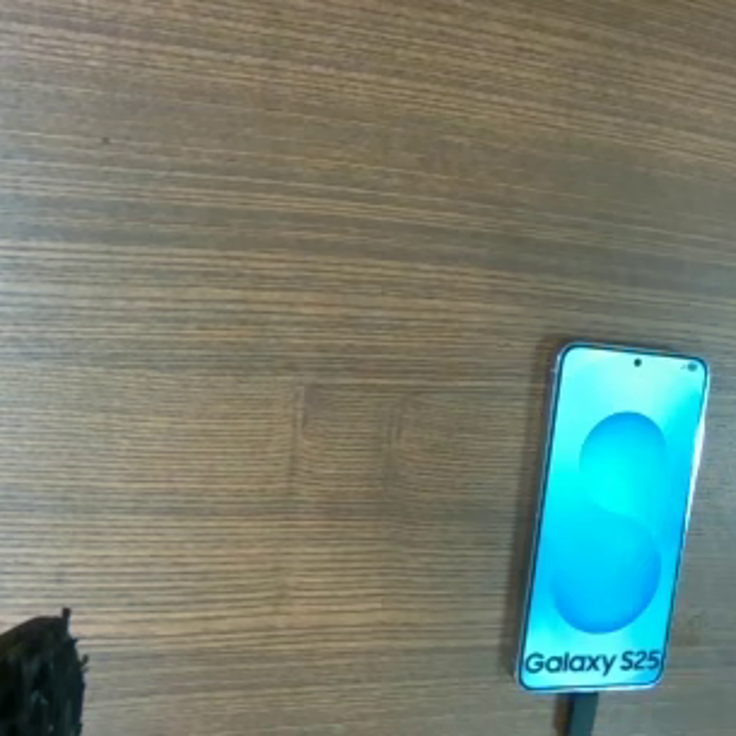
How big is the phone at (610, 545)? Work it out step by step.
Physical size: about 14.6 cm
Edge pixels: (592, 688), (635, 348)
Size in pixels = sqrt((635 - 592)^2 + (688 - 348)^2) = 343 px
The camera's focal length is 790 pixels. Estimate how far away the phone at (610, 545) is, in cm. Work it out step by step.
Distance = focal length * physical size / size in pixels = 790 * 14.6 / 343 = 33.6 cm
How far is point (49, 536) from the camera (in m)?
0.268
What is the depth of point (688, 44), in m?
0.320
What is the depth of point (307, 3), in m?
0.274
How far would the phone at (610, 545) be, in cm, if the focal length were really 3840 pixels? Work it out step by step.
Distance = focal length * physical size / size in pixels = 3840 * 14.6 / 343 = 163.5 cm
